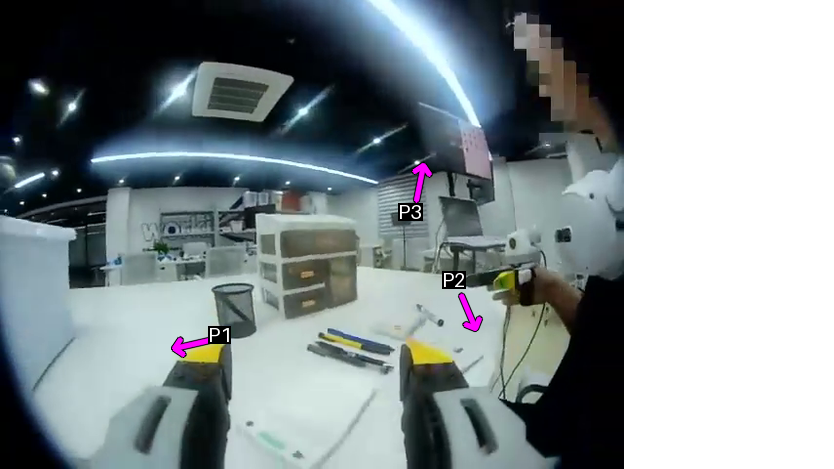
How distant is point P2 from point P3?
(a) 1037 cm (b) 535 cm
(b) 535 cm

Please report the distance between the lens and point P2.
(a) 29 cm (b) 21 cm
(a) 29 cm

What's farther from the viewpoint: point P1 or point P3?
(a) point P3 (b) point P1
(a) point P3

